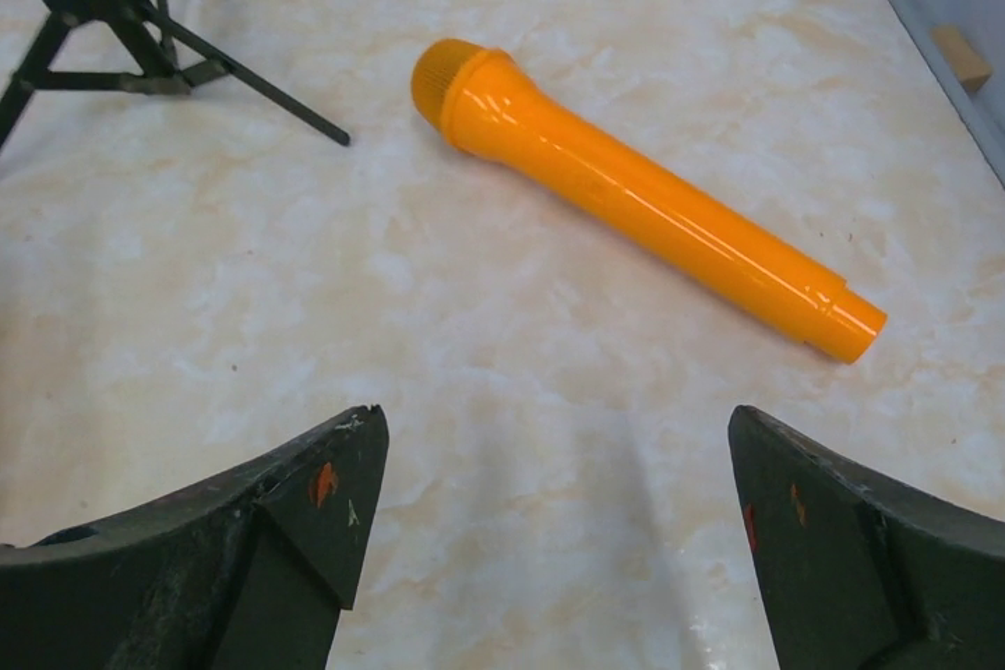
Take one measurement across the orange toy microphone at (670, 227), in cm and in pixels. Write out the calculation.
Actual size ~ 22.9 cm
Edge pixels: (419, 59), (861, 354)
Size in pixels = sqrt((861 - 419)**2 + (354 - 59)**2) = 531 px
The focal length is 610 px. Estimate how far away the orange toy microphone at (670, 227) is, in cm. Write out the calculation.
Depth = focal length * actual size / size in pixels = 610 * 22.9 / 531 = 26.3 cm
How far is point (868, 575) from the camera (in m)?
0.082
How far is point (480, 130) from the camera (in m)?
0.268
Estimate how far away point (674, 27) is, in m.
0.348
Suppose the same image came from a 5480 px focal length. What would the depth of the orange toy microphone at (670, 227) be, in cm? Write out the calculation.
Depth = focal length * actual size / size in pixels = 5480 * 22.9 / 531 = 236.3 cm
